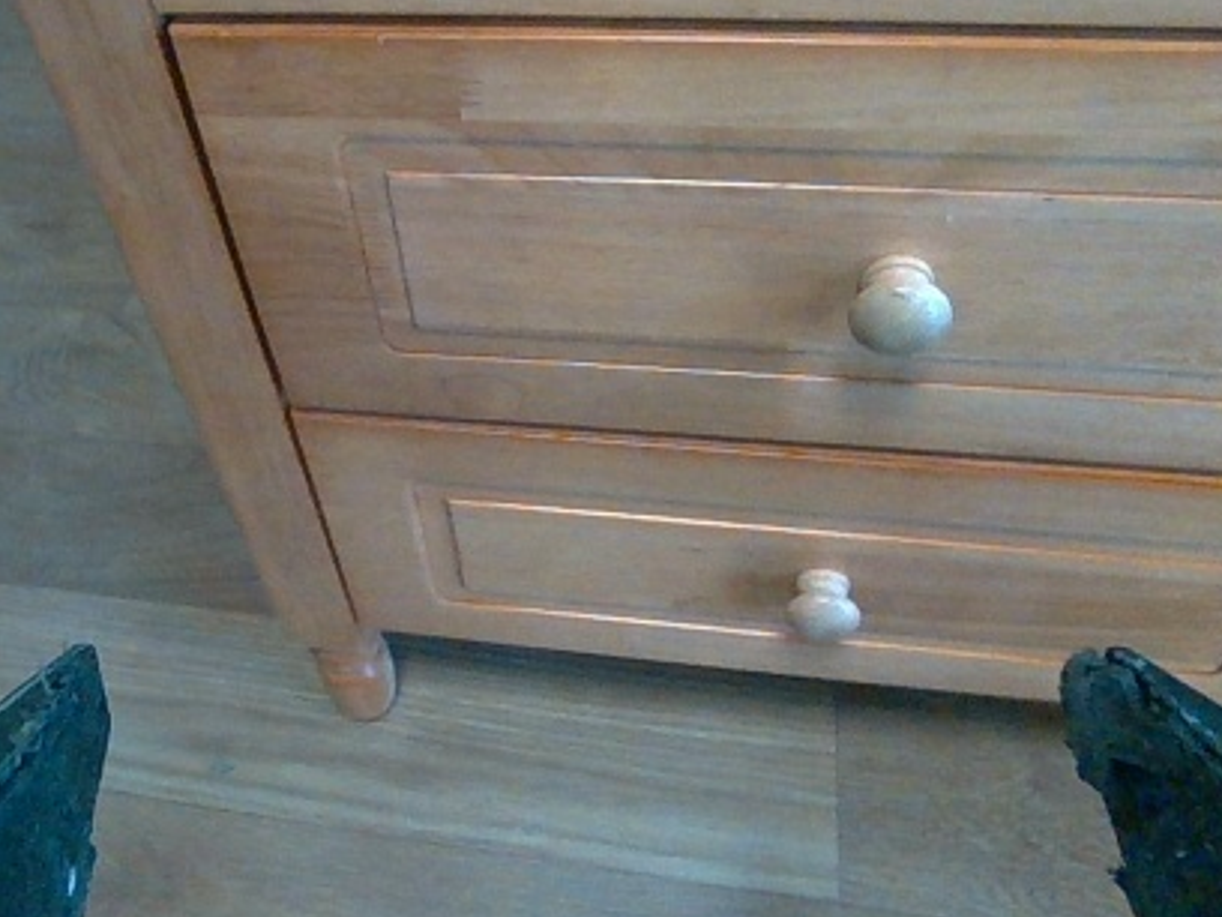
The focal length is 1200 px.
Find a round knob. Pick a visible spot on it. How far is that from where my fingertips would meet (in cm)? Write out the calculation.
Where the fingertips would meet: pixel (569, 677), depth ≈ 10.0 cm
Round knob: pixel (903, 313), depth ≈ 29.9 cm
Ahead = object depth - fingertip depth = 29.9 - 10.0 = 19.9 cm
Right of the fingertips ≈ 9.9 cm
Down from the fingertips ≈ -4.7 cm
Distance = √(ahead² + right² + down²) = √(19.9² + 9.9² + (-4.7)²) = 22.7 cm
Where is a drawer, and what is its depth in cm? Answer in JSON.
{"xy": [516, 537], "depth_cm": 44.5}
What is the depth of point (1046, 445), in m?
0.35
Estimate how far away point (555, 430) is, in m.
0.39
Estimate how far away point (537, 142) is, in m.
0.30
